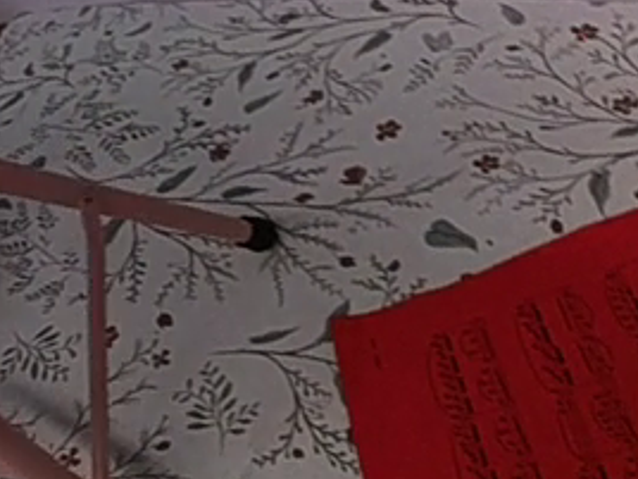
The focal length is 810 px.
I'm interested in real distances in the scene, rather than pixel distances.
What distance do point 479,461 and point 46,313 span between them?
29.4 centimetres

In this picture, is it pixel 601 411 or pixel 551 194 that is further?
pixel 551 194

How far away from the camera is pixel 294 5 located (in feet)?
2.07

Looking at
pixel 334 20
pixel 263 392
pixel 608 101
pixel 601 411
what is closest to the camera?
pixel 601 411

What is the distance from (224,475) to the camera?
15.09 inches

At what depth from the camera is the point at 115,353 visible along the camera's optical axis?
457 millimetres

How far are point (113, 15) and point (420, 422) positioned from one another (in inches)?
20.88

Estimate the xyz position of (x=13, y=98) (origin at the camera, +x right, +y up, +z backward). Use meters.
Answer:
(-0.278, 0.126, -0.695)

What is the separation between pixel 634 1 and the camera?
515mm

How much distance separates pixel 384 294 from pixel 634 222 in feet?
0.44

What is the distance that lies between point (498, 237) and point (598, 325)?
0.08 metres

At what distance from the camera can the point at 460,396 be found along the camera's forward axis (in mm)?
367

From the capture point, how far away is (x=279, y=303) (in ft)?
1.45

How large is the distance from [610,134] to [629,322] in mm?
125

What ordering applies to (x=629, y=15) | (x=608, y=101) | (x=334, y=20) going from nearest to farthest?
(x=608, y=101) < (x=629, y=15) < (x=334, y=20)

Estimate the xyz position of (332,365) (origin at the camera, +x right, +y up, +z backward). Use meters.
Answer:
(0.007, -0.063, -0.404)

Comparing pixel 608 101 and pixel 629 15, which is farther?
pixel 629 15

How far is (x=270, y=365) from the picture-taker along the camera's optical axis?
416 millimetres

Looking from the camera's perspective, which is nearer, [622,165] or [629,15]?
[622,165]

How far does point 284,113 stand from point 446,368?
0.24 metres

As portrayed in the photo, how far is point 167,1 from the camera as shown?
712 mm

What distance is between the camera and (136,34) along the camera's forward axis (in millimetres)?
690

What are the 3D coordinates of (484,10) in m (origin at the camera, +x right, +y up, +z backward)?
(0.116, 0.158, -0.544)
